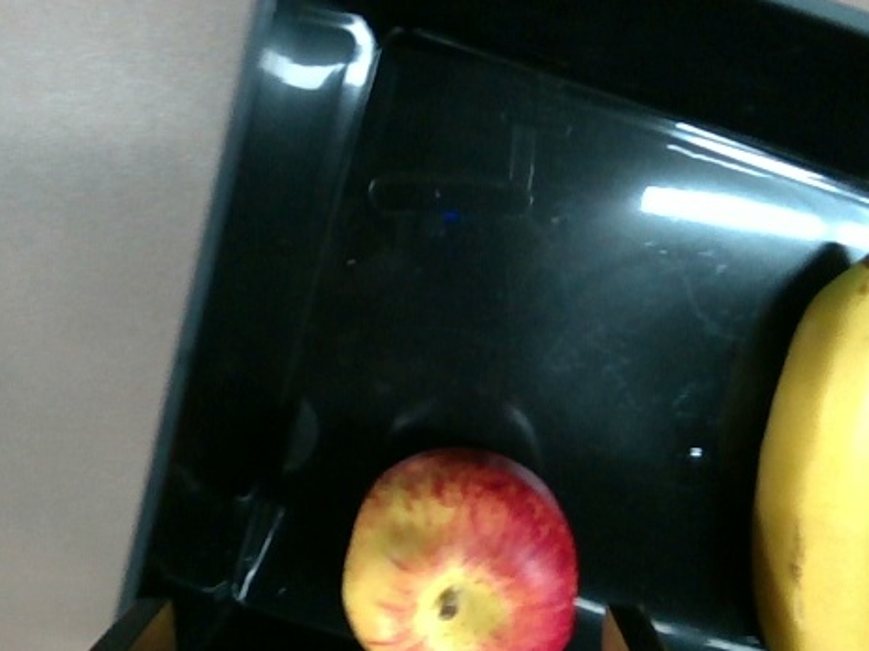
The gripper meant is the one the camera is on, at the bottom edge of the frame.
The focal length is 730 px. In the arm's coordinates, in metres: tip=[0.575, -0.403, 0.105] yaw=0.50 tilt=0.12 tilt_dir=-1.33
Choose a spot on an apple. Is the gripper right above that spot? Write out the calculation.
Apple: at (459, 584)
Where the gripper would land: (402, 557)
Error right in the picture ≈ 0.016 m
Error up in the picture ≈ -0.009 m
Picture right, in the arm's axes = (cos(yaw), sin(yaw)) = (cos(0.50), sin(0.50)) = (0.878, 0.479)
Picture up, in the arm's axes = (-sin(yaw), cos(yaw)) = (-0.479, 0.878)
Move = error right × picture right + error up × picture up = 0.016 × (0.878, 0.479) + (-0.009) × (-0.479, 0.878) = (0.018, 0.000) m
Target = tip + move = (0.575, -0.403) + (0.018, 0.000) = (0.593, -0.403) m
Length of the move = √(0.018² + 0.000²) = 0.018 m
Lined up (within 0.02 m)? 0.018 < 0.02, so yes
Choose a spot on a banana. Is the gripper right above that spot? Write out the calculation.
Banana: at (849, 394)
Where the gripper would land: (402, 557)
Error right in the picture ≈ 0.136 m
Error up in the picture ≈ 0.038 m
Picture right, in the arm's axes = (cos(yaw), sin(yaw)) = (cos(0.50), sin(0.50)) = (0.878, 0.479)
Picture up, in the arm's axes = (-sin(yaw), cos(yaw)) = (-0.479, 0.878)
Move = error right × picture right + error up × picture up = 0.136 × (0.878, 0.479) + 0.038 × (-0.479, 0.878) = (0.101, 0.099) m
Target = tip + move = (0.575, -0.403) + (0.101, 0.099) = (0.676, -0.304) m
Length of the move = √(0.101² + 0.099²) = 0.141 m
Lined up (within 0.02 m)? 0.141 ≥ 0.02, so no
